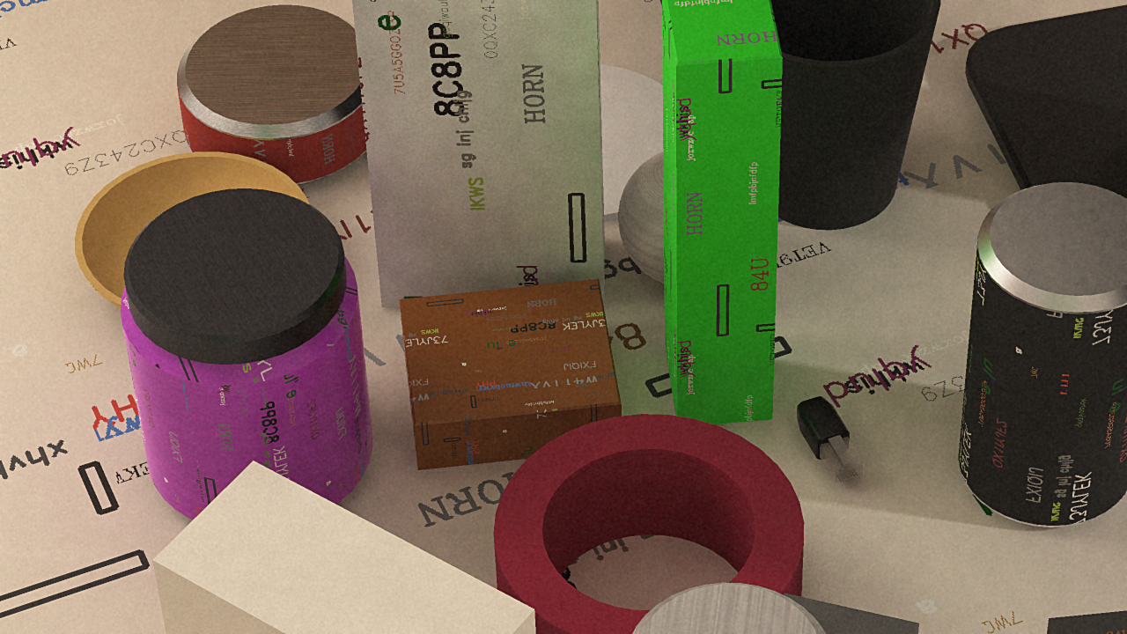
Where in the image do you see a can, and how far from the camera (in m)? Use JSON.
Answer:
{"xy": [1049, 357], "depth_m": 1.125}

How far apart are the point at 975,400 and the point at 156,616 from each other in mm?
312

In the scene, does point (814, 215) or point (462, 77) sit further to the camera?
point (814, 215)

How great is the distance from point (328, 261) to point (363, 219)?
0.559ft

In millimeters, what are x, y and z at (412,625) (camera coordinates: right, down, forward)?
(-51, 104, 1077)

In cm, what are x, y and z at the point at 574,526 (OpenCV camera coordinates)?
(0.4, 7.7, 117.5)

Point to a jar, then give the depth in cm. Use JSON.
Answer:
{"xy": [246, 347], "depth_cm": 113.0}

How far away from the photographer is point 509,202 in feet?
4.08

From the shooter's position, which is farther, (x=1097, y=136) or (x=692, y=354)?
(x=1097, y=136)

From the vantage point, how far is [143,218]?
1.31 m

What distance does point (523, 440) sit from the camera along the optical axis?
3.992 feet

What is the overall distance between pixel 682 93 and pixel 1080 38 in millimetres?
322

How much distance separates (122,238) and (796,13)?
29.1 cm

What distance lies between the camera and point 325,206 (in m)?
1.33

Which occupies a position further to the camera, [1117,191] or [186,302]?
[1117,191]

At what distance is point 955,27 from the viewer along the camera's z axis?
139.7 cm

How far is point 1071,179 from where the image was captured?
1.31 meters

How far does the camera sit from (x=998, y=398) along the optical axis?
115.4cm

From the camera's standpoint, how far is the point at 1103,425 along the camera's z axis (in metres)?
1.15
